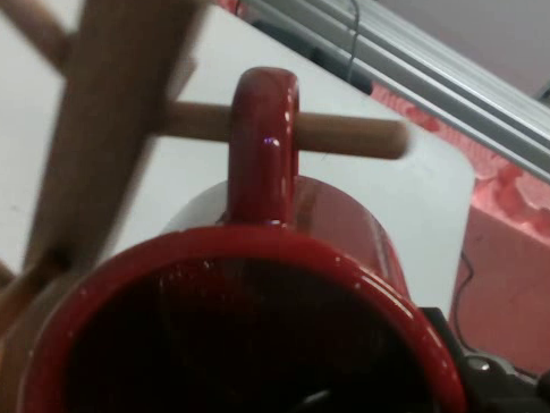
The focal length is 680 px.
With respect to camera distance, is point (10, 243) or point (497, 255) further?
point (497, 255)

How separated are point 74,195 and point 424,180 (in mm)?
469

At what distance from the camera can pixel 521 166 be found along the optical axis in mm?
885

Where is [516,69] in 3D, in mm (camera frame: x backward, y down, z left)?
(-1000, -200, -352)

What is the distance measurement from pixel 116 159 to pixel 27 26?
3.6 centimetres

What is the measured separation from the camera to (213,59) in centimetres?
59.0

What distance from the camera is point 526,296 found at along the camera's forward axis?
113.4 cm

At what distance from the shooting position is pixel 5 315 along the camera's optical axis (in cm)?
18.0

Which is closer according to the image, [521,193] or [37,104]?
[37,104]

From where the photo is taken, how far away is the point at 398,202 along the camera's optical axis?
1.920ft

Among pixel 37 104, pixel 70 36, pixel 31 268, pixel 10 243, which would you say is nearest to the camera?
pixel 70 36

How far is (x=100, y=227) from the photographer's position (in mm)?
194

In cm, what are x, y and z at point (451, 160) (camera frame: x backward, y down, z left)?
(-64.5, -4.3, -16.7)

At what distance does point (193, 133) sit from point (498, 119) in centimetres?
74.7

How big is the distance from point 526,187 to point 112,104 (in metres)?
0.96

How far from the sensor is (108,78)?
0.505 feet

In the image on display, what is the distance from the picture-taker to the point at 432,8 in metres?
0.96

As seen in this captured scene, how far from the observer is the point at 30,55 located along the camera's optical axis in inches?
20.15

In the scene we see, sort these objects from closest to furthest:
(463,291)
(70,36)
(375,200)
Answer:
(70,36) < (375,200) < (463,291)

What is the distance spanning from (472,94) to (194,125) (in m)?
0.72

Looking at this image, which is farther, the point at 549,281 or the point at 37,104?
the point at 549,281

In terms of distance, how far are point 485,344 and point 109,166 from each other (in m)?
1.21

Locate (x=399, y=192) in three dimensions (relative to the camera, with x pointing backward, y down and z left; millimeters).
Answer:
(-593, -12, -108)
